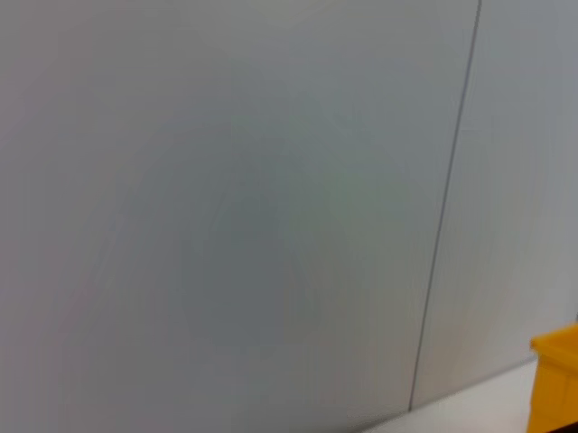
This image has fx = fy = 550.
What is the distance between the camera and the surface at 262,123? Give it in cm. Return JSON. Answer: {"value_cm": 36.9}
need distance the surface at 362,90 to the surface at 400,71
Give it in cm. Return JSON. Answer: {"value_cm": 4.4}
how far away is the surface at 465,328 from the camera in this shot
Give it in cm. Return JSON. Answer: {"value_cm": 60.4}
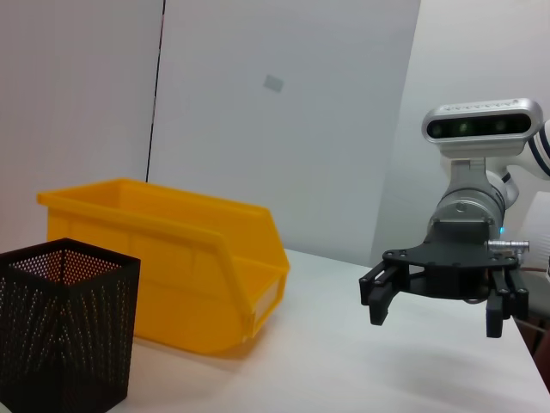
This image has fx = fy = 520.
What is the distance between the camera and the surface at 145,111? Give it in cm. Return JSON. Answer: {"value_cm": 85.7}
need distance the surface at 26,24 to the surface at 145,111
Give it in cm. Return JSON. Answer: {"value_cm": 29.2}
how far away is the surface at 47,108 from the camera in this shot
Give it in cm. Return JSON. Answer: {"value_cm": 63.4}
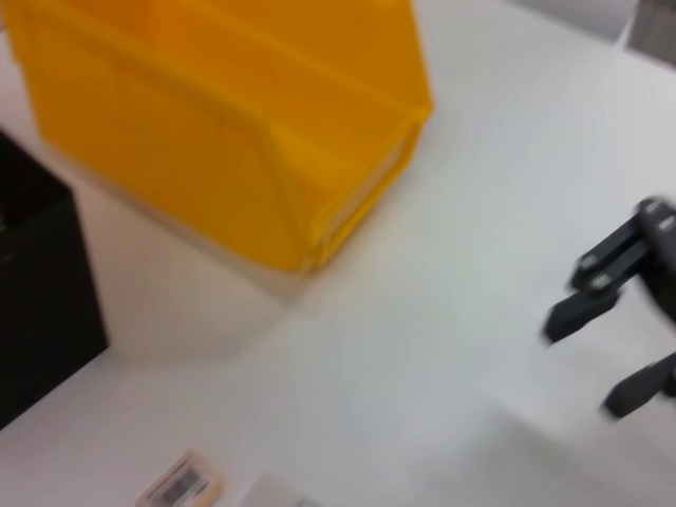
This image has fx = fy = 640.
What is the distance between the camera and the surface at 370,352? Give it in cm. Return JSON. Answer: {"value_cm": 35.2}
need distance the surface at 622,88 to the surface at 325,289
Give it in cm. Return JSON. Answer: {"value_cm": 34.9}
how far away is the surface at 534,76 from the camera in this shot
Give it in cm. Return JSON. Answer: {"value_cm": 54.9}
